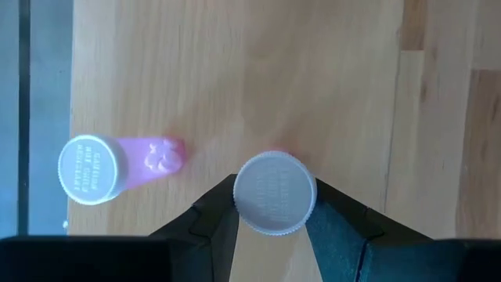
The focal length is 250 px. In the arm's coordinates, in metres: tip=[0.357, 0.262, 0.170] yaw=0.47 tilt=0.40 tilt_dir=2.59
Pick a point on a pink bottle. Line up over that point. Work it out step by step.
Pink bottle: at (274, 193)
Going straight down, the gripper lands at: (275, 187)
Offset right in the picture ≈ 0.003 m
Offset up in the picture ≈ 0.004 m
Picture right, in the arm's axes = (cos(yaw), sin(yaw)) = (cos(0.47), sin(0.47)) = (0.892, 0.453)
Picture up, in the arm's axes = (-sin(yaw), cos(yaw)) = (-0.453, 0.892)
Move = offset right × picture right + offset up × picture up = 0.003 × (0.892, 0.453) + 0.004 × (-0.453, 0.892) = (0.001, 0.005) m
Target = tip + move = (0.357, 0.262) + (0.001, 0.005) = (0.358, 0.267) m
Length of the move = √(0.001² + 0.005²) = 0.005 m
Lined up before the move (within 0.02 m)? 0.005 < 0.02, so yes
